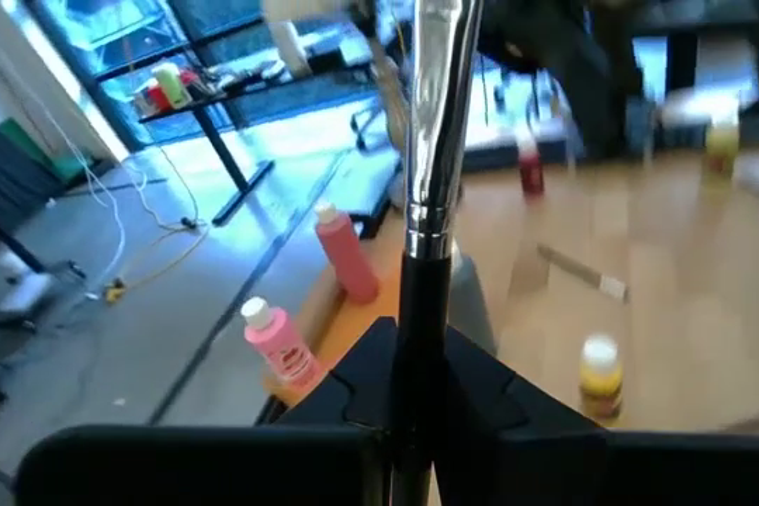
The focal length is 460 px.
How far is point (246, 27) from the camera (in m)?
3.73
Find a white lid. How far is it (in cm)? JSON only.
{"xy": [600, 346], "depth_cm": 37.7}
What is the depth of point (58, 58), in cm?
399.4
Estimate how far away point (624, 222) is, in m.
0.61
